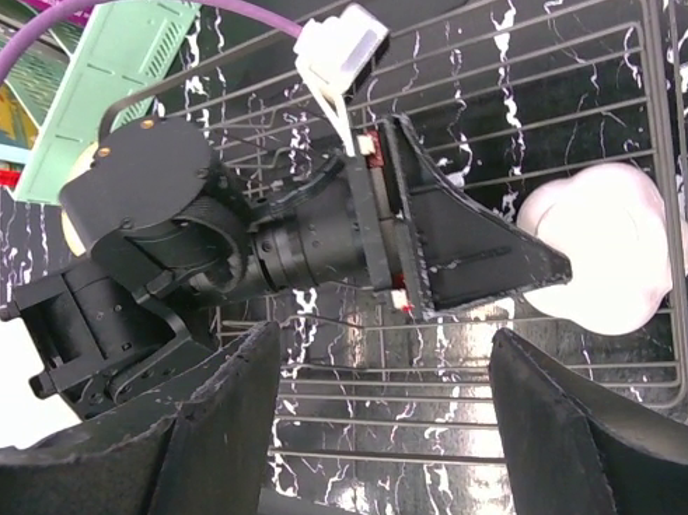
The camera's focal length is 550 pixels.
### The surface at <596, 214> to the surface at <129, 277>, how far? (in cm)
about 23.0 cm

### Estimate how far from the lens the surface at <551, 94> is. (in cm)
about 35.4 cm

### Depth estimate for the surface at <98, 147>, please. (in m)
about 0.242 m

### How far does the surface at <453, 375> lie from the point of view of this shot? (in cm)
about 38.8 cm

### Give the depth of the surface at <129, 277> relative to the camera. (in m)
about 0.255 m

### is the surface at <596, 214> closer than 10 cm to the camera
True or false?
false

